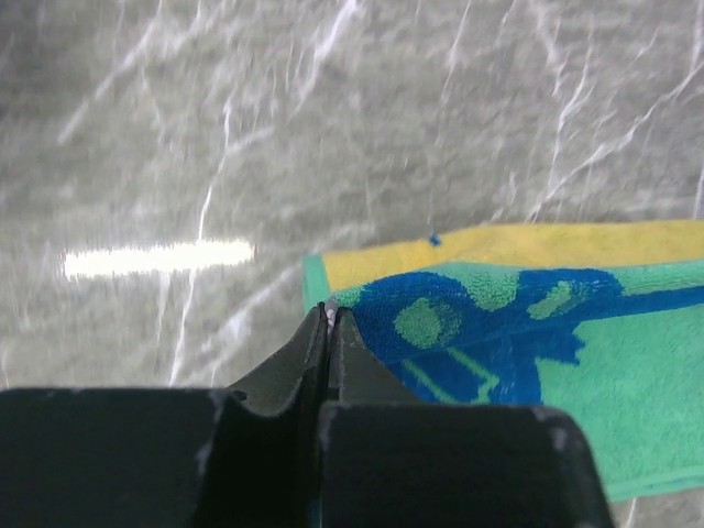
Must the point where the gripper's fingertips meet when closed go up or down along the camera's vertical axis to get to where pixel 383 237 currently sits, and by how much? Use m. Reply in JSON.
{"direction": "up", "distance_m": 0.034}

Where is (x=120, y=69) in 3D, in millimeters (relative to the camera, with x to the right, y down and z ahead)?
(-121, -104, 224)

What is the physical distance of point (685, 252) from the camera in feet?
0.86

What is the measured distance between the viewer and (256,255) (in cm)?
23.0

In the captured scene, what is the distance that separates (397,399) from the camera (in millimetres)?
76

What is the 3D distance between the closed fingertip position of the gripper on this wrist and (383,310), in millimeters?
23

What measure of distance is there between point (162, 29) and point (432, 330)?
211 mm

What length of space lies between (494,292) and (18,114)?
0.804 ft

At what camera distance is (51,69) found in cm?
21.8

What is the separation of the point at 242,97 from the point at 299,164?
0.05m

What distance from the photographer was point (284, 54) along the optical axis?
239mm

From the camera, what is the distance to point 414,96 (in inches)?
9.85

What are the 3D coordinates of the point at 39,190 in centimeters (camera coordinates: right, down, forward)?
(-15.7, -3.8, 21.4)

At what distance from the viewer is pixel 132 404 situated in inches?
1.31

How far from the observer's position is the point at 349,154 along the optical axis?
0.24 metres

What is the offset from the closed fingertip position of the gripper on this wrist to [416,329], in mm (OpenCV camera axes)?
(32, 7, 20)

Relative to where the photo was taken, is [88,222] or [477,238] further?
[477,238]

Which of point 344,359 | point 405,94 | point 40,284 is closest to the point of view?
point 344,359

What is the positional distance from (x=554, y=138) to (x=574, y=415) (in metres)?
0.17

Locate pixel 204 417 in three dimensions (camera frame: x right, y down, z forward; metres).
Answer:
(-0.011, 0.012, 0.033)

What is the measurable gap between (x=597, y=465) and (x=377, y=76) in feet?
0.86

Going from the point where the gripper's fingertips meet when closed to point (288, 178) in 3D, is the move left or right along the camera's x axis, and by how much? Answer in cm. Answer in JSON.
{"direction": "left", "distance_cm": 2.8}

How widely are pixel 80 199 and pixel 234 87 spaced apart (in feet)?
0.33

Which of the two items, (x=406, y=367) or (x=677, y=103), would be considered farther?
(x=677, y=103)

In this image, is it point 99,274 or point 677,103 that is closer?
point 99,274

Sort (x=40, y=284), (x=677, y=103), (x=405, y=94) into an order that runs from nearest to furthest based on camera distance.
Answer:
1. (x=40, y=284)
2. (x=405, y=94)
3. (x=677, y=103)

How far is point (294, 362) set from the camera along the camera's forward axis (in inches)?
3.75
